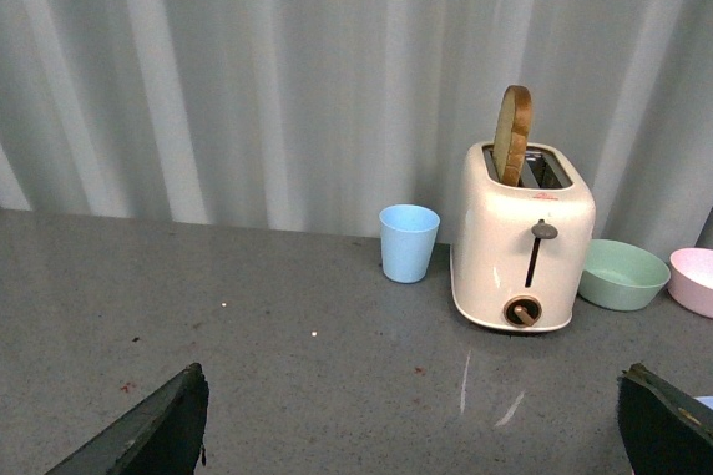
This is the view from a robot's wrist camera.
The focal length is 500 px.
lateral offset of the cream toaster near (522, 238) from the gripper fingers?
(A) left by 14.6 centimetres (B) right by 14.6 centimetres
B
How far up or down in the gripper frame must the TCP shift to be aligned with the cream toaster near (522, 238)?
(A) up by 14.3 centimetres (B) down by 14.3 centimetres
B
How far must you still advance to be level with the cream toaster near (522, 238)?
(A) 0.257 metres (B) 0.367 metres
B
